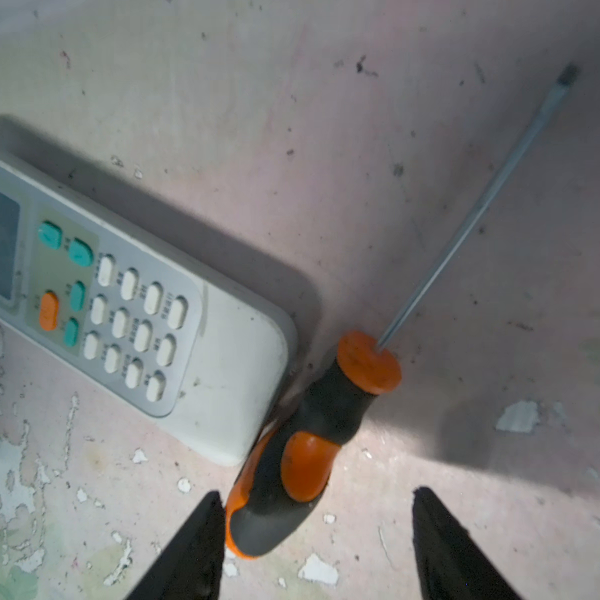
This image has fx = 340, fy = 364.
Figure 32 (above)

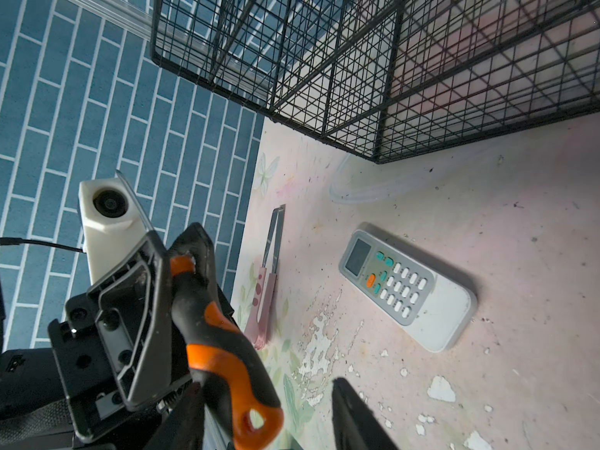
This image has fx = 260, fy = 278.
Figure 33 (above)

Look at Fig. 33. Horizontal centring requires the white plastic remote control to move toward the left.
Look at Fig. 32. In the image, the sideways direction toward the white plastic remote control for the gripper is left.
